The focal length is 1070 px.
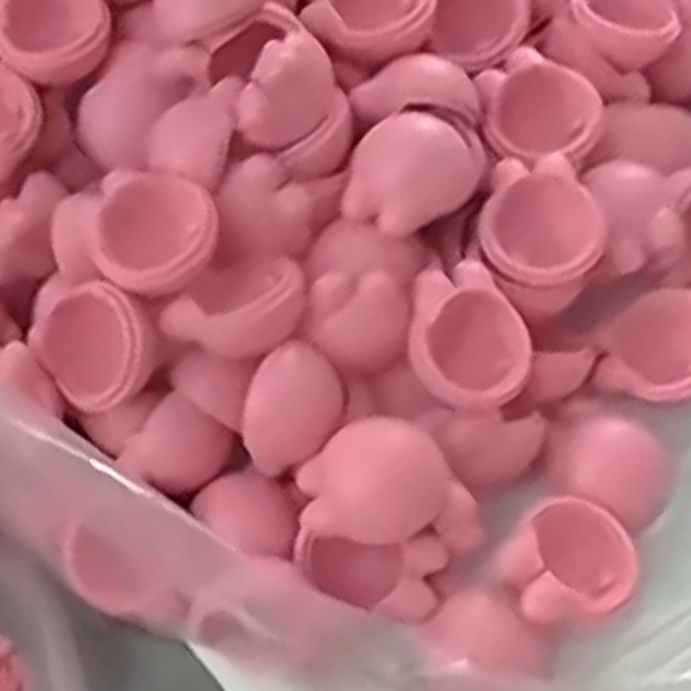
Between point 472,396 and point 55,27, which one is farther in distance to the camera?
point 55,27

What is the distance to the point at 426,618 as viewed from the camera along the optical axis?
242mm

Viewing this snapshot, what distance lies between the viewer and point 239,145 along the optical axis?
0.257 m

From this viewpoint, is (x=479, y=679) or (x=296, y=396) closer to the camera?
(x=479, y=679)

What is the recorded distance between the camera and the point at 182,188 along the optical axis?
0.246 metres

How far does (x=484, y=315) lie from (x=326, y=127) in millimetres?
59

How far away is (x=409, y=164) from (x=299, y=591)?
102mm

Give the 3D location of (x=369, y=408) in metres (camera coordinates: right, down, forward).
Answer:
(0.006, 0.016, 0.265)

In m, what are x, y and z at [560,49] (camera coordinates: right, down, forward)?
(0.059, -0.081, 0.301)

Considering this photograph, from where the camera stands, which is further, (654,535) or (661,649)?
(654,535)

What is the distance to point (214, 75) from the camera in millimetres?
264

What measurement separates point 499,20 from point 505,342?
94 mm

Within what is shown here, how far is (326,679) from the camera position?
0.235m

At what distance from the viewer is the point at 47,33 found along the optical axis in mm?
272

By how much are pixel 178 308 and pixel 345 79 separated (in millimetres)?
81

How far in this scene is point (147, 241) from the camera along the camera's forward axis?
0.801ft

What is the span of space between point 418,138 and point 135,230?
71mm

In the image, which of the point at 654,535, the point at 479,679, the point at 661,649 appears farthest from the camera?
the point at 654,535

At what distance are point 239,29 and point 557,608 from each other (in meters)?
0.154

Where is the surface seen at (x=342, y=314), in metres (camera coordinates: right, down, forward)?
(-0.001, -0.007, 0.248)

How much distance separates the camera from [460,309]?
249 millimetres

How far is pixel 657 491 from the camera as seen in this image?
262 millimetres

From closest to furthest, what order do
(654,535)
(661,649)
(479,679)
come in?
(479,679)
(661,649)
(654,535)
